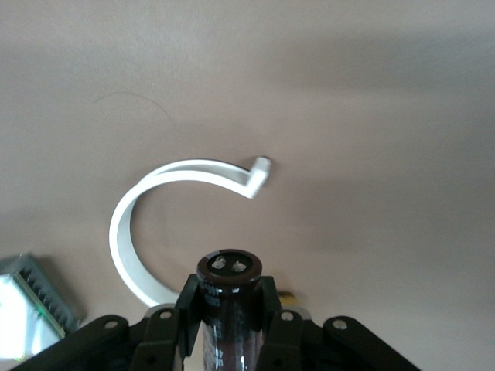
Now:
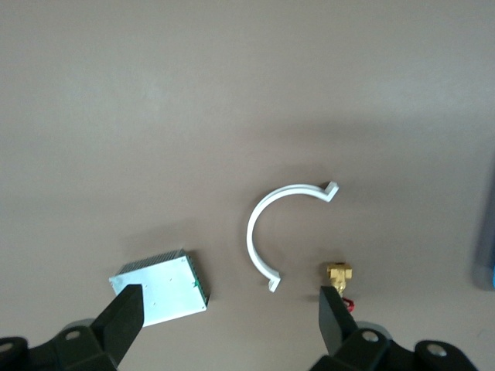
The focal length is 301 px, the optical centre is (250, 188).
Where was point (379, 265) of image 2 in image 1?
[347, 298]
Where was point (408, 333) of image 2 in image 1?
out of view
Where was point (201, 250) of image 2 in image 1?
[58, 256]
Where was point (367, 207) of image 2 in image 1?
[331, 206]
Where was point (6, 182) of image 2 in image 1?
out of view
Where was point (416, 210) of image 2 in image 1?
[424, 217]
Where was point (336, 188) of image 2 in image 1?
[263, 173]
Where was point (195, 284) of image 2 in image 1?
[36, 313]
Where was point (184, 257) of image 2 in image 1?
[8, 275]
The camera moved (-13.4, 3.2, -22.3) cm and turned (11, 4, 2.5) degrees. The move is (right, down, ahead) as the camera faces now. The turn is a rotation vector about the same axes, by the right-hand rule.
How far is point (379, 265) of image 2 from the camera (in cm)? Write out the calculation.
Same point in image 1: (347, 298)
Lens distortion: small
Corrected for the turn = (347, 298) rotated by (-11, -4, -2.5) degrees = (338, 362)
Parallax in y = 362 - 265 = 97 px
Pixels from centre = 362 - 188 = 174 px
Depth = (focal length × move down - pixels from centre × move ahead) / parallax = (301 × 3.2 - 174 × (-22.3)) / 97 = (963.2 - (-3880.2)) / 97 = 4843.4 / 97 = 49.9 cm
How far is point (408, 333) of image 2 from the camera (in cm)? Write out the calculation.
Same point in image 1: out of view, so can't triangulate
Depth ≈ 53.1 cm
